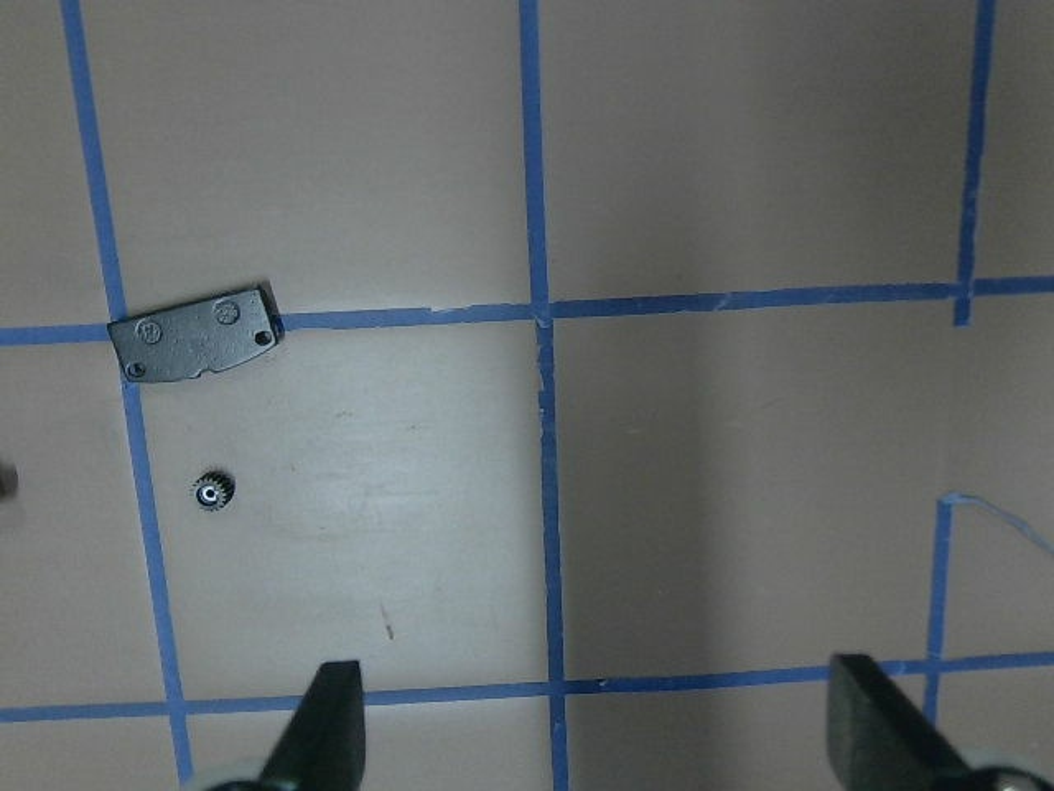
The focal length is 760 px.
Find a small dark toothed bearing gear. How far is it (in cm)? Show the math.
Location: (214, 490)
Endpoints: (199, 504), (228, 475)
Size in the image = √((228 - 199)² + (504 - 475)²) = 41 px
Real size ≈ 2.4 cm
Depth = focal length · real size / size in the image = 760 · 2.4 / 41 = 44.5 cm
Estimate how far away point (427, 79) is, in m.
0.41
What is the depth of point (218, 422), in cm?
44.7
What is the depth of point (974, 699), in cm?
49.4
